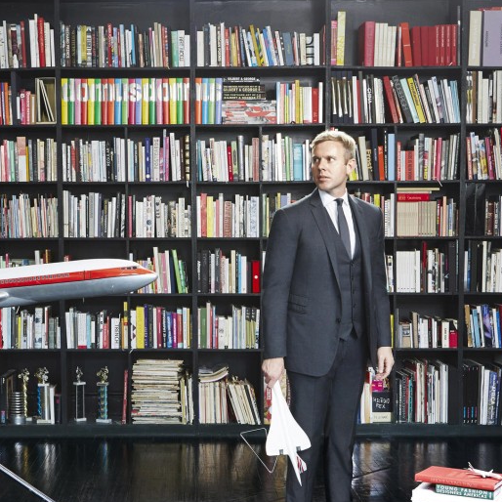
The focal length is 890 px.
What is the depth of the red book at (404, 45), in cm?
595.7
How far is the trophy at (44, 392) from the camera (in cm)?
614.8
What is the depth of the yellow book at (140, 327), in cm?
612.5
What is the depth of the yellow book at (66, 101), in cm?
603.1
